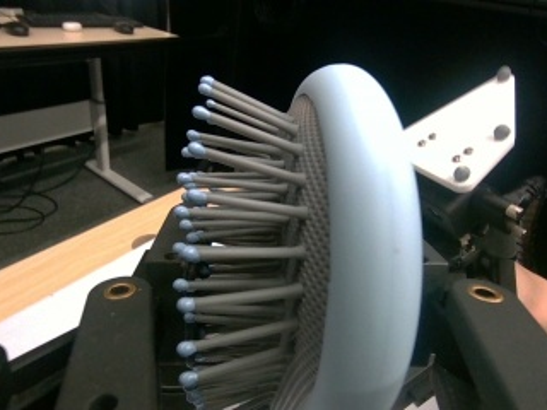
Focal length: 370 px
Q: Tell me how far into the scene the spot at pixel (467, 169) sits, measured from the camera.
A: I'd estimate 0.179 metres.
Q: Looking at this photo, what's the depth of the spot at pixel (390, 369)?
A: I'd estimate 0.060 metres.
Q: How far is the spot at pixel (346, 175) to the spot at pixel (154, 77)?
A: My estimate is 2.337 metres.
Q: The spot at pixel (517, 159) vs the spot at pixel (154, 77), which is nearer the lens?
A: Looks like the spot at pixel (517, 159).
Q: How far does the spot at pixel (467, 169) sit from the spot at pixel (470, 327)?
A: The distance is about 0.132 metres.
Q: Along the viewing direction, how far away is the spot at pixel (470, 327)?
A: Looks like 0.066 metres.
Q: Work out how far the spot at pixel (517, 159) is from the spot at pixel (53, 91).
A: The distance is about 1.777 metres.
